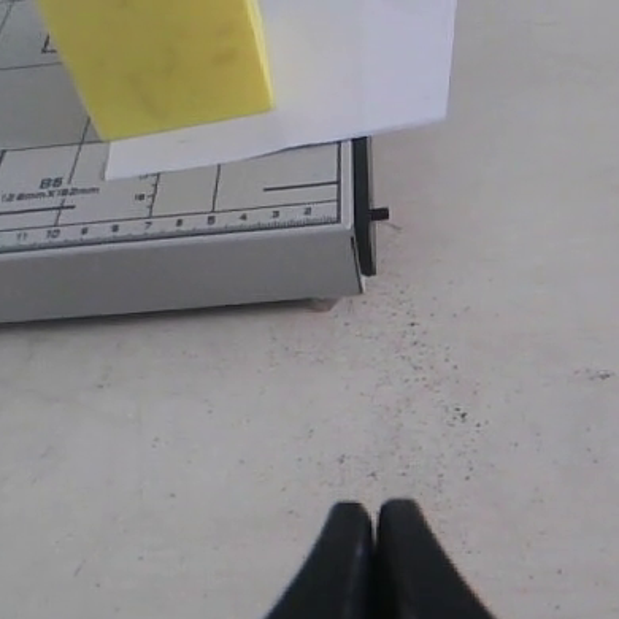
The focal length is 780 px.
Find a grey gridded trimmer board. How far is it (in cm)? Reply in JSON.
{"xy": [2, 226], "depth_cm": 24.9}
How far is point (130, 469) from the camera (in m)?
0.236
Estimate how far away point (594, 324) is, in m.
0.248
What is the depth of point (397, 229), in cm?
28.3
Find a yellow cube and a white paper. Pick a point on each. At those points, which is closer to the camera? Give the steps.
Yellow cube: pixel (156, 64), depth ≈ 24.9 cm
White paper: pixel (361, 67), depth ≈ 28.1 cm
Depths: 24.9 < 28.1
Closer: yellow cube
